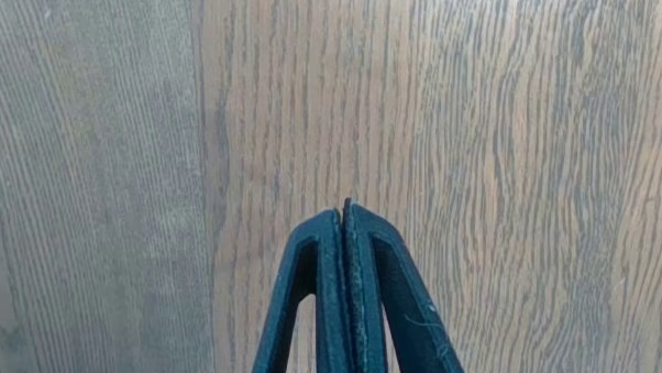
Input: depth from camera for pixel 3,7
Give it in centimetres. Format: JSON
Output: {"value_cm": 40.0}
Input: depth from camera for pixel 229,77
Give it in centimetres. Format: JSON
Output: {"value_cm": 41.4}
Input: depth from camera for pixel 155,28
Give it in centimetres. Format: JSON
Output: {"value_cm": 40.5}
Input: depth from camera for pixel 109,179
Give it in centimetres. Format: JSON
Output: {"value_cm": 42.8}
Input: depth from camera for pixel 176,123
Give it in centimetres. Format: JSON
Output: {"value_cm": 42.0}
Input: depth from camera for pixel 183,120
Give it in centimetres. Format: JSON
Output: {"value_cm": 42.0}
